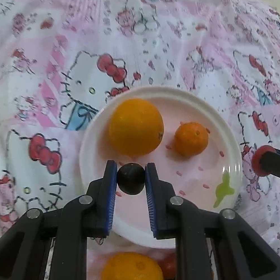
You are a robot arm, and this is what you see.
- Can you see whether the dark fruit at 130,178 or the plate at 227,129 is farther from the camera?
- The plate
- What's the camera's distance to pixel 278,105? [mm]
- 264 mm
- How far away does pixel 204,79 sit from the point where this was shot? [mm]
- 261 mm
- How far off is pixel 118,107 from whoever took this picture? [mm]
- 176 mm
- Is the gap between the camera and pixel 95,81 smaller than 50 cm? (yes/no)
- Yes
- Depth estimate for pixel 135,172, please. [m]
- 0.116 m
